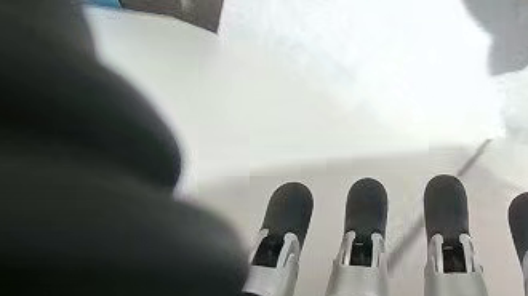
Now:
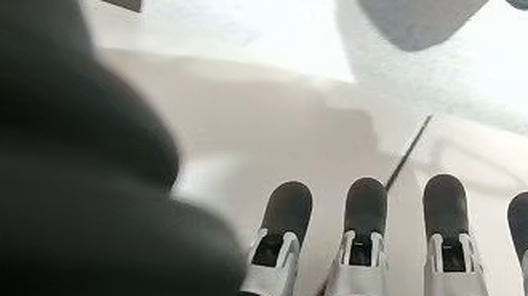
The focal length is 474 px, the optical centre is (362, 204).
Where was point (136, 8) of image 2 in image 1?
[214, 30]
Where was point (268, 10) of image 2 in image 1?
[335, 32]
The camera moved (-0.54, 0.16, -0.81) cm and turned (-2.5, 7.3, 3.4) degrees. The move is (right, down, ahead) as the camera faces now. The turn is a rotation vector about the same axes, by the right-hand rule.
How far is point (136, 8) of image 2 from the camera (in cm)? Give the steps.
Match in image 1: (214, 30)
Lens distortion: small
Corrected for the turn = (214, 30) rotated by (2.5, -7.3, -3.4) degrees = (130, 8)
Disparity in x = 130 - 136 = -6 px, too small to triangulate
Depth: about 53.5 cm
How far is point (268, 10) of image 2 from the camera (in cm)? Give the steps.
Match in image 1: (335, 32)
Lens distortion: small
Corrected for the turn = (335, 32) rotated by (2.5, -7.3, -3.4) degrees = (261, 9)
Disparity in x = 261 - 268 = -7 px, too small to triangulate
Depth: about 53.3 cm
